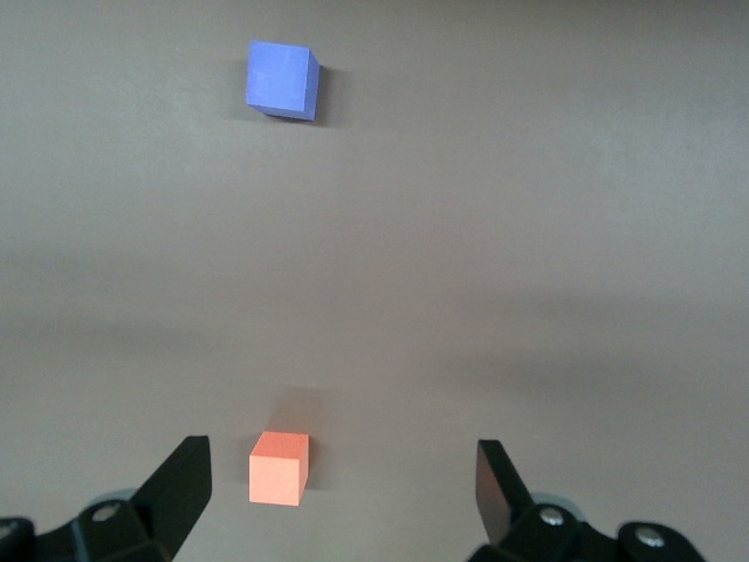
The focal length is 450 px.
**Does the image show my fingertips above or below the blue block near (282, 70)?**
In the image, the fingertips are below the blue block near (282, 70).

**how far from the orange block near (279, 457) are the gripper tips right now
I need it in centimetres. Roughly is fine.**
It measures 42 centimeters.

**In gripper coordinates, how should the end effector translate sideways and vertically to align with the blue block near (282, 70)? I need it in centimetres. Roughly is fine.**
It's 8 centimeters to the left and 23 centimeters up.

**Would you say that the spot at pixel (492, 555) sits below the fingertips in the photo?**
Yes.

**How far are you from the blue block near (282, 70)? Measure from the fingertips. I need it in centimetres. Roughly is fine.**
Approximately 39 centimeters.

